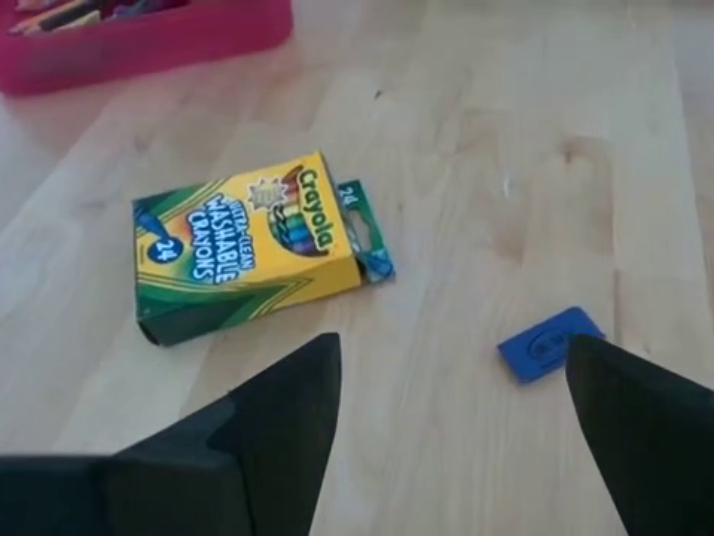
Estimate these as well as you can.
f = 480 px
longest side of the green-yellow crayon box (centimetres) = 11.8
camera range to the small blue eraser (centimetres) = 22.1
